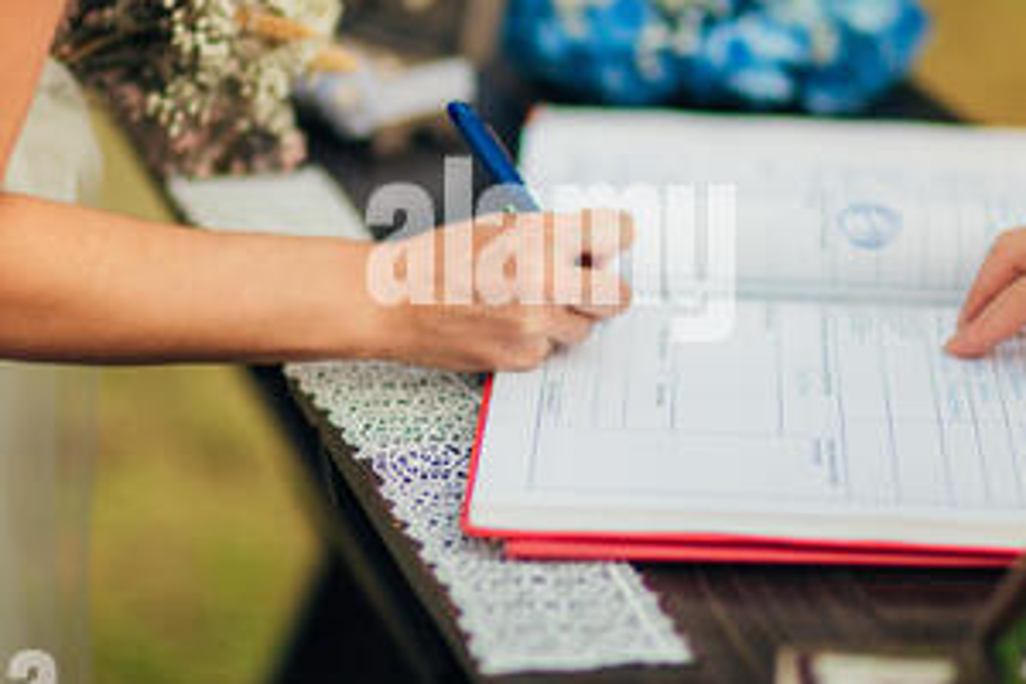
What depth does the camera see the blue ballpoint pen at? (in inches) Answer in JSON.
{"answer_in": 46.7}
